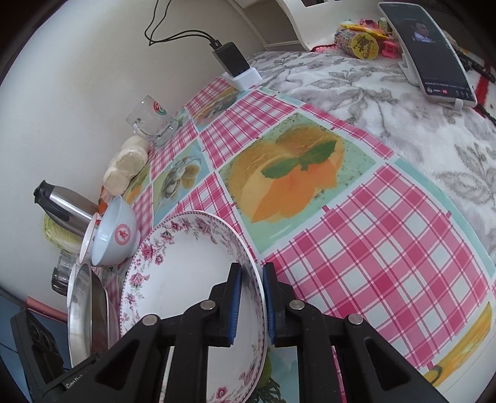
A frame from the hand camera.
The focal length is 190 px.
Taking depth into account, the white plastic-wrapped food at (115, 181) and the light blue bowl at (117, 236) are twenty-seven centimetres apart.
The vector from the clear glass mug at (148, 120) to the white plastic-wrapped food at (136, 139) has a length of eight centimetres.
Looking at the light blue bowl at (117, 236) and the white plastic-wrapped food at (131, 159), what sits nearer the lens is the light blue bowl.
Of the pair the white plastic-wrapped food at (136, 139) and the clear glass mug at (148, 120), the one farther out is the white plastic-wrapped food.
